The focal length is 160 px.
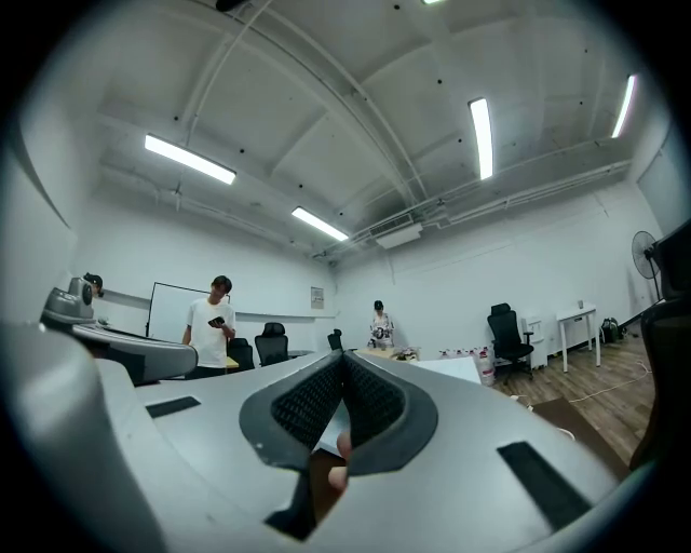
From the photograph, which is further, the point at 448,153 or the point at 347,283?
the point at 347,283

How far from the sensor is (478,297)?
8.656 ft

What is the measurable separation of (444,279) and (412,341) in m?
1.51

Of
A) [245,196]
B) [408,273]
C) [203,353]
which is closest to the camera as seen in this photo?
[203,353]

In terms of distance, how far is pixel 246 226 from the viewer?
3.07 m

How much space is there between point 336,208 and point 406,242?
187.9cm

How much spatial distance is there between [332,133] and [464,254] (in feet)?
10.80

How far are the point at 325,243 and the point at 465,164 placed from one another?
376.3cm

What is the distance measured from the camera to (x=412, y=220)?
10.102 ft

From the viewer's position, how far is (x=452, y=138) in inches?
78.44

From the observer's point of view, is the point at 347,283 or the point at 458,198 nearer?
the point at 458,198

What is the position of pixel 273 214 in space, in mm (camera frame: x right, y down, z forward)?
(-1540, -1259, 3188)

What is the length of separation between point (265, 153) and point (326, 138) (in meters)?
0.97

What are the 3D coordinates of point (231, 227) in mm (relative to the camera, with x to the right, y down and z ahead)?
(-2418, -979, 2968)

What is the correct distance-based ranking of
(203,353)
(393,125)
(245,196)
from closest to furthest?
(203,353) → (393,125) → (245,196)

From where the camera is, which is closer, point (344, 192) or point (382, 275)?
point (344, 192)

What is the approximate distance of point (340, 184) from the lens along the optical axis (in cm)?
282.9

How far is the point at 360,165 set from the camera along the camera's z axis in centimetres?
250.5

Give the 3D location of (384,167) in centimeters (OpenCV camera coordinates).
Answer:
(63.6, -175.1, 239.4)

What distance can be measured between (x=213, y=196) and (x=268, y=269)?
1882mm

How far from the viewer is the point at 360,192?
10.069 feet

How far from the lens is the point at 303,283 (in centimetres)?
417.7

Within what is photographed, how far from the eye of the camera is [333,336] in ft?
12.09
